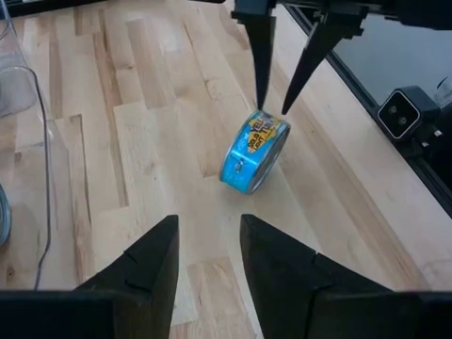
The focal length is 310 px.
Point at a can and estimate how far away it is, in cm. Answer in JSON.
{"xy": [254, 150], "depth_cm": 27.4}
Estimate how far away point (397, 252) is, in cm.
29.3
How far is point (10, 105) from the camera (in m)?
0.43
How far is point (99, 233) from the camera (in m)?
0.32
